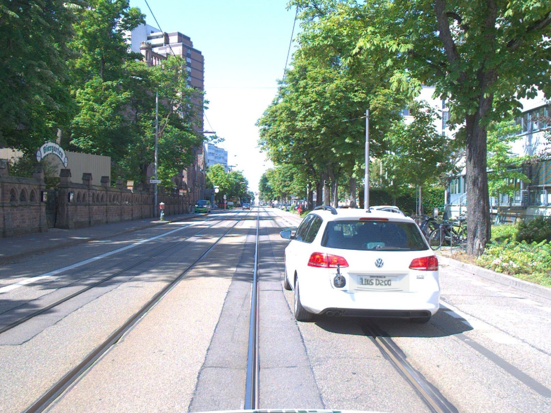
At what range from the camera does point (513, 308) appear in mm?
8602

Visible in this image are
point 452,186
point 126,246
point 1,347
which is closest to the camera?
point 1,347

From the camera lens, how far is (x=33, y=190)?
23660 millimetres

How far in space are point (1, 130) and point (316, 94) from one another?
2031cm

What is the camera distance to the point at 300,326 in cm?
692

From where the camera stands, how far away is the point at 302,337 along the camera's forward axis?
20.8 feet

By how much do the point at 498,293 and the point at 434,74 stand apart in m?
8.58

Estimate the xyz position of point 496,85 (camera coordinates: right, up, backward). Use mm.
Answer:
(5734, 3005, -14509)

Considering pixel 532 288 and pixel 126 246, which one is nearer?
pixel 532 288

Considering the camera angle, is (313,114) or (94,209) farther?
(313,114)

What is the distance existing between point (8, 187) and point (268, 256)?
37.5 feet

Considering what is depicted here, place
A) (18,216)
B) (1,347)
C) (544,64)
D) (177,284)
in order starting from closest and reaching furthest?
(1,347)
(177,284)
(544,64)
(18,216)

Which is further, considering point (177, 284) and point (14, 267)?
point (14, 267)

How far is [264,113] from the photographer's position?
5361cm

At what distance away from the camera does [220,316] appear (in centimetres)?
767

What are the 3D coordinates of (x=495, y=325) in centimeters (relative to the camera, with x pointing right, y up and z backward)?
(287, -148, -732)

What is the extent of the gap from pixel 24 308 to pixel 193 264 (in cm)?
622

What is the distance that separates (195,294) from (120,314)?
1.87 m

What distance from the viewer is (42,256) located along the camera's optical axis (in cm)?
1720

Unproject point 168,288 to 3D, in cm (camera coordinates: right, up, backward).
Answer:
(-197, -144, -1021)

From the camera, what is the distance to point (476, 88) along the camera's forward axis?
15.0 meters

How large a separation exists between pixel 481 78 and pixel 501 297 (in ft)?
25.5

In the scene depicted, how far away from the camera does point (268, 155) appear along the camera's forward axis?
2400 inches
